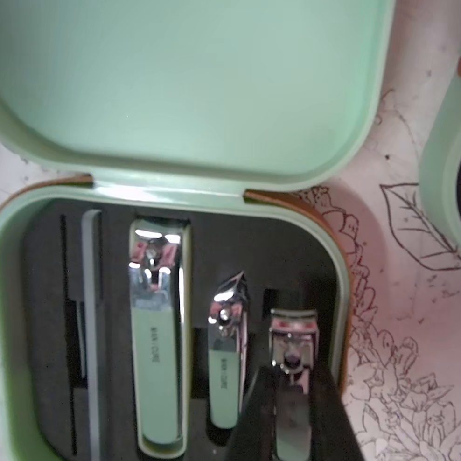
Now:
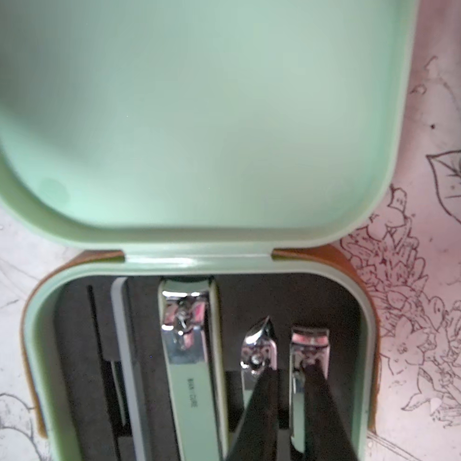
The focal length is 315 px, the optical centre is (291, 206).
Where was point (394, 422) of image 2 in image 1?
hidden
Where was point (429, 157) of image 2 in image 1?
[382, 187]
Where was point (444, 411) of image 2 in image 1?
[390, 454]
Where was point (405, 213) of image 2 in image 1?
[356, 240]
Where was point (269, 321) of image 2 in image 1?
moved
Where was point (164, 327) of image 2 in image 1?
moved
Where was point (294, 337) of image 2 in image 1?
moved
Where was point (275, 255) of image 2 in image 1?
moved
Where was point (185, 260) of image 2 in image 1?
moved
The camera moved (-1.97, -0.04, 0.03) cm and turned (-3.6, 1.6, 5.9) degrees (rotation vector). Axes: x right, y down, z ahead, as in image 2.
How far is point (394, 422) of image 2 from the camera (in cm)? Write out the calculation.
In image 1: hidden, so can't triangulate
Depth by eye: about 13.4 cm
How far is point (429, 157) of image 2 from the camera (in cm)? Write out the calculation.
In image 1: (382, 187)
Lens distortion: small
Without the rotation = (382, 187) rotated by (3.6, -1.6, -5.9) degrees = (370, 158)
Shift in x = 370 - 429 = -59 px
Pixels from centre = 370 - 291 = 79 px
Depth = (focal length * move right - pixels from centre * move ahead) / shift = (315 * (-1.97) - 79 * 0.03) / (-59) = (-620.55 - 2.37) / (-59) = -622.92 / (-59) = 10.6 cm
